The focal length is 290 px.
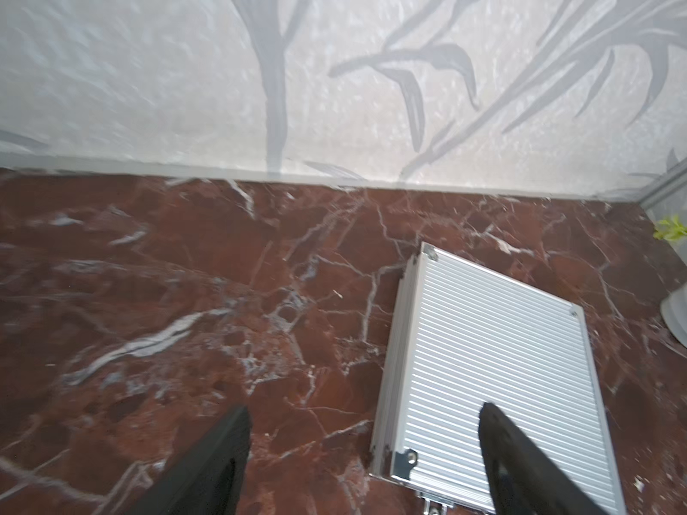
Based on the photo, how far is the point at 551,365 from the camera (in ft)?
0.895

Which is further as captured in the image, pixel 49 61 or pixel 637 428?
pixel 637 428

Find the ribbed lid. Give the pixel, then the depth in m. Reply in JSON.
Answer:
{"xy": [496, 348], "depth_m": 0.268}

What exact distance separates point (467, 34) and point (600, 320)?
0.414 metres

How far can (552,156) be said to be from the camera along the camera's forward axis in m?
0.489

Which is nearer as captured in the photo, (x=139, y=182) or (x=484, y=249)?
(x=139, y=182)

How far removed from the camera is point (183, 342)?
27.5cm

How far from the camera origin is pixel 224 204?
35.7 centimetres

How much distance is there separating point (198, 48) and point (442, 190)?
35.9cm

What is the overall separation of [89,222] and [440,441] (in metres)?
0.383

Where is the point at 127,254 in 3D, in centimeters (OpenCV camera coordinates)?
(-21.3, -0.3, 30.3)

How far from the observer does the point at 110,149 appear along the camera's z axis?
1.184 feet

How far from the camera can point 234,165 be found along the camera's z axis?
0.404 m

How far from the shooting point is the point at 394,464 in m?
0.205

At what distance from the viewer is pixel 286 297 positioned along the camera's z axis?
0.317 metres

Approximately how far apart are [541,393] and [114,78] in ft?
1.645

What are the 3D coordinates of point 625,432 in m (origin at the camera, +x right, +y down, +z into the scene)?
(0.340, 0.197, 0.325)

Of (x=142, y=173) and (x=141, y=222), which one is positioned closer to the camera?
(x=141, y=222)
